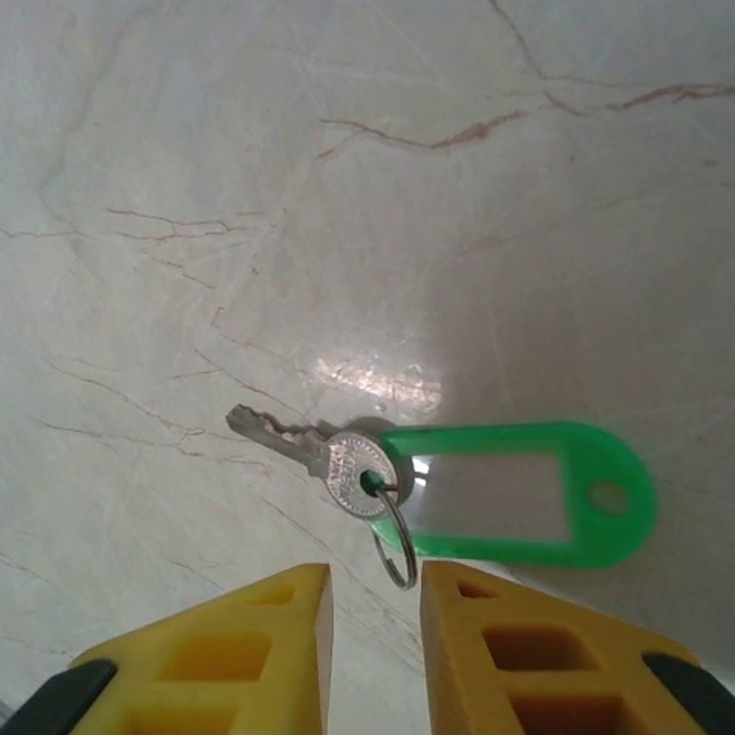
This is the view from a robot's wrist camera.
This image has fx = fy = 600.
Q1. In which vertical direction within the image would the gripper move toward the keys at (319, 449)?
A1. up

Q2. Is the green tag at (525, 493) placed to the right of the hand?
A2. Yes

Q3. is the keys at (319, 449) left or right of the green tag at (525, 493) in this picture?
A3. left

